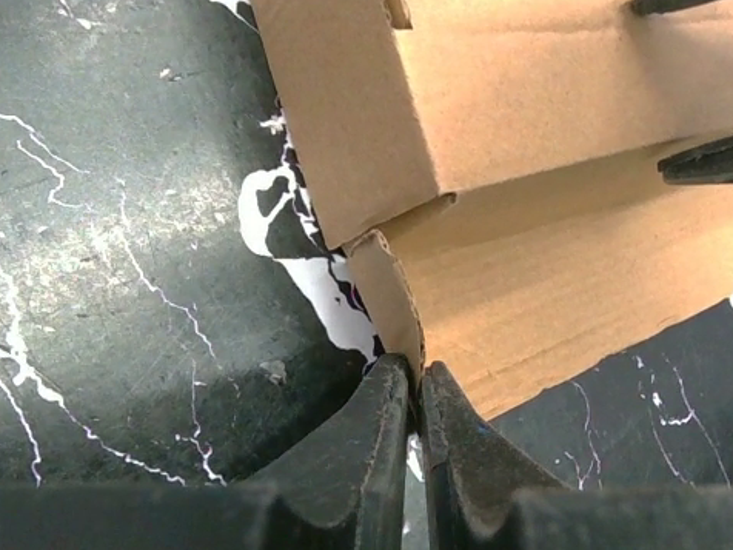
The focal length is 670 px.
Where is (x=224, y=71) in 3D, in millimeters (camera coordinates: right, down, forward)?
(-32, -47, 158)

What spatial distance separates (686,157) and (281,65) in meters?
0.094

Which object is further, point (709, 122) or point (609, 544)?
point (709, 122)

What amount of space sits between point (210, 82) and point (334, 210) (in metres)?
0.041

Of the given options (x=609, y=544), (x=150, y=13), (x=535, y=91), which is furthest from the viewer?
(x=150, y=13)

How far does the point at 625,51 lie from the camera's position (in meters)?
0.148

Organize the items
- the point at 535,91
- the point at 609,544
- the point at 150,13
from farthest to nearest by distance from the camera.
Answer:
1. the point at 150,13
2. the point at 535,91
3. the point at 609,544

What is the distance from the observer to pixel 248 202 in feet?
0.509

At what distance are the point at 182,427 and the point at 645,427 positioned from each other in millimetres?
139

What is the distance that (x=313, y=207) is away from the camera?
0.158m

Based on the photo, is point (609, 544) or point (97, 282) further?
point (97, 282)

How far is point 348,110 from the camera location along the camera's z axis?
0.136 metres

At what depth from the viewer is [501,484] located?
78mm

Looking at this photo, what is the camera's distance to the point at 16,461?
126 mm

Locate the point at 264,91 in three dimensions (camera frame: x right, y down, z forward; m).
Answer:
(-0.024, -0.043, 0.162)

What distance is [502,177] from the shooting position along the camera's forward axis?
0.124 meters

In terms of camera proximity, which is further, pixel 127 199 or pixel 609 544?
pixel 127 199

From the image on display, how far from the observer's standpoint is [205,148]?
0.502 ft

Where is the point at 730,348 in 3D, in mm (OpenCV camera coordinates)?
(129, 26, 224)

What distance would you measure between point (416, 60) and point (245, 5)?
6.3 cm

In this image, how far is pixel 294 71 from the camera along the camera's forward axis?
15.1cm

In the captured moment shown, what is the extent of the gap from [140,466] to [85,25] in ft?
0.302

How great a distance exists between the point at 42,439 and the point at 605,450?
0.479 ft
